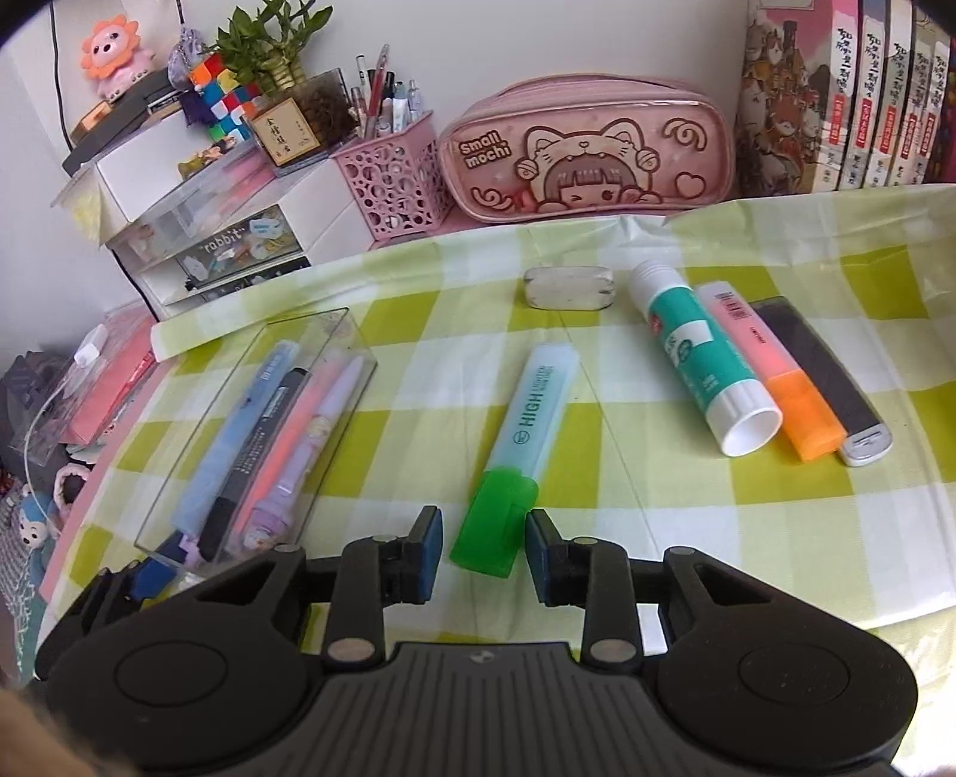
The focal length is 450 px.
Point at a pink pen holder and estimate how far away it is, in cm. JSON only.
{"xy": [395, 179], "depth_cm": 34.0}
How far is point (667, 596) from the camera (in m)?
0.078
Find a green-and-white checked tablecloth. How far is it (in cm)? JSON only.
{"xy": [686, 507], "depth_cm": 15.6}
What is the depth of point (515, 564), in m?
0.162
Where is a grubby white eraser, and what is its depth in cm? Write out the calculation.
Position in the image: (568, 286)
Endpoints: (524, 288), (615, 288)
Apparent size = 615 − 524 = 91 px
Physical size ≈ 5.1 cm
Depth = focal length × physical size ÷ apparent size = 450 × 5.1 ÷ 91 = 25.2 cm
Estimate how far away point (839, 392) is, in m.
0.157
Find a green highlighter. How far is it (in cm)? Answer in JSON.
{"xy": [525, 429], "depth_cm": 18.8}
